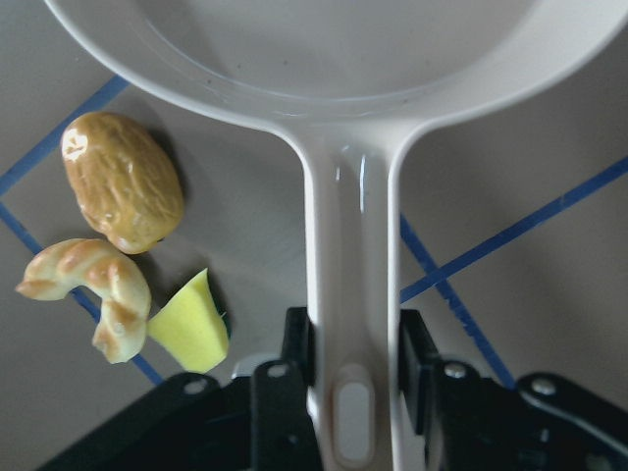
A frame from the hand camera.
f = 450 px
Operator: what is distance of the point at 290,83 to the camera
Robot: 18.3 cm.
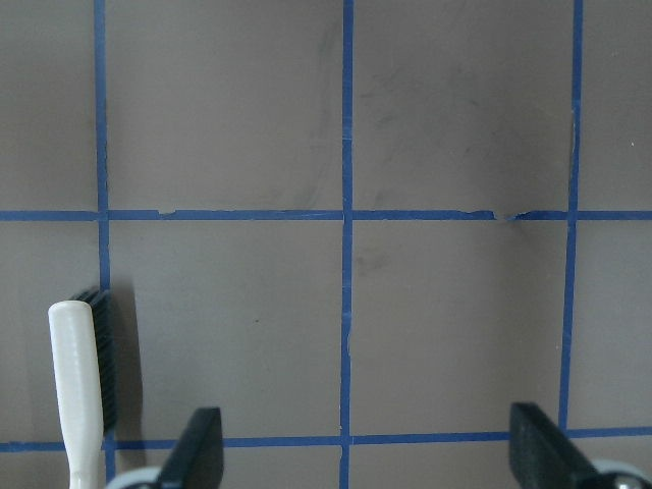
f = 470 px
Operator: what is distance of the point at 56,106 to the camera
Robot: 45.6 cm.
